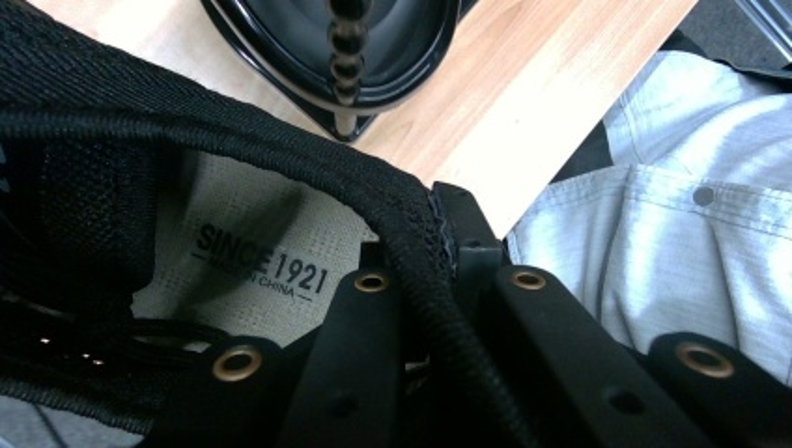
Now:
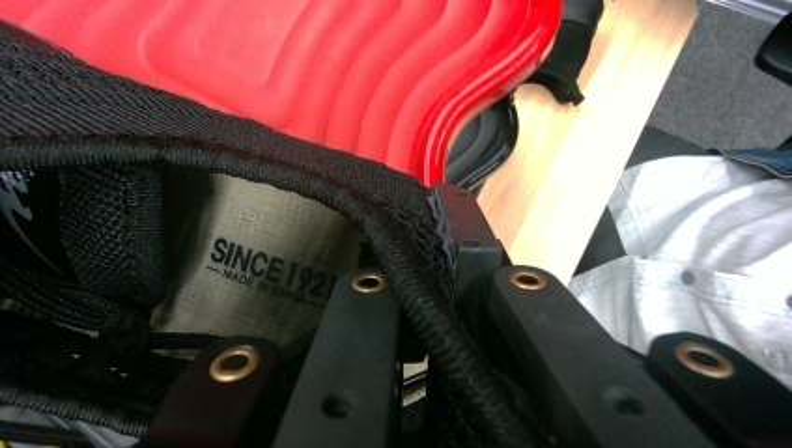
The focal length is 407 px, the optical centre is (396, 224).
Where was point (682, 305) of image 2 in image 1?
[689, 231]
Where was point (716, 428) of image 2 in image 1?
on the gripper
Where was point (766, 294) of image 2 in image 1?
out of view
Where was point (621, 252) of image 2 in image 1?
[606, 162]
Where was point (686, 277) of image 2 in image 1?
[701, 195]
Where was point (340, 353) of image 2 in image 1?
on the gripper
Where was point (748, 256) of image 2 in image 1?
out of view
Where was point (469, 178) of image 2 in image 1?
out of view
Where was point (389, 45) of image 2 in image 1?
out of view
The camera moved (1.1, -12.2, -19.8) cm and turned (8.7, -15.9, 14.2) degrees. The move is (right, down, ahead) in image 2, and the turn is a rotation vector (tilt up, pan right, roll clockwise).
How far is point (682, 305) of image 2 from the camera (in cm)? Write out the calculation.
Match in image 1: (689, 231)
Lens distortion: small
With the camera's turn undone = (689, 231) rotated by (-8.7, 15.9, -14.2) degrees = (907, 193)
Disparity in x = 907 − 682 = 225 px
Pixels from centre = 907 − 396 = 511 px
Depth = (focal length × move right − pixels from centre × move ahead) ÷ disparity = (407 × 1.1 − 511 × (-19.8)) ÷ 225 = (447.7 − (-10117.8)) ÷ 225 = 10565.5 ÷ 225 = 47.0 cm
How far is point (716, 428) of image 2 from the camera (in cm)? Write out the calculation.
Match in image 1: it moves with the camera, so can't triangulate
Depth by eye ≈ 5.1 cm
